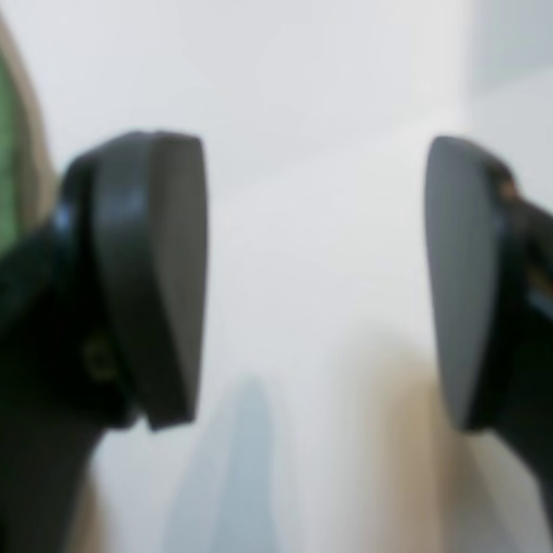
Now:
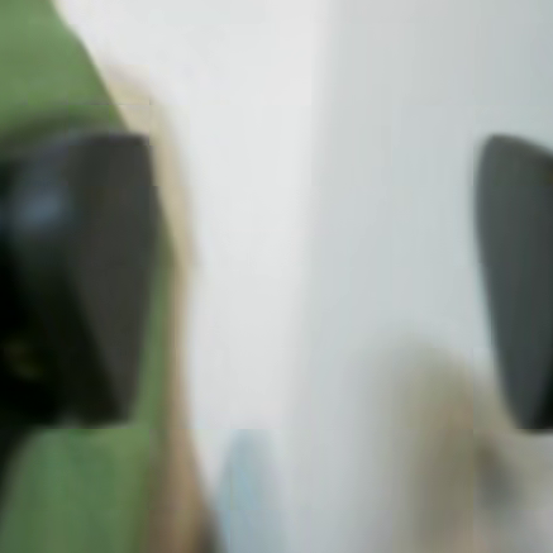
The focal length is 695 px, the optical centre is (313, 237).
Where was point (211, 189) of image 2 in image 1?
out of view
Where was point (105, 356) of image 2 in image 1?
on the gripper
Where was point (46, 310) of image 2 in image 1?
on the gripper
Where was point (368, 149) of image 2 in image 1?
out of view
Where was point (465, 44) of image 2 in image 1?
out of view
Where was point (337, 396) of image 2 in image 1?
out of view
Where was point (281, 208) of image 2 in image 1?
out of view
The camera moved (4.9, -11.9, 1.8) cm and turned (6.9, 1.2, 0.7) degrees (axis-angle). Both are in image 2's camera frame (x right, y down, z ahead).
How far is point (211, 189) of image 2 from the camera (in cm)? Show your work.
Match in image 1: out of view, so can't triangulate
Depth ≈ 20.5 cm
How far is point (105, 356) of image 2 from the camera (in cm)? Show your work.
Match in image 1: it moves with the camera, so can't triangulate
Depth ≈ 9.0 cm
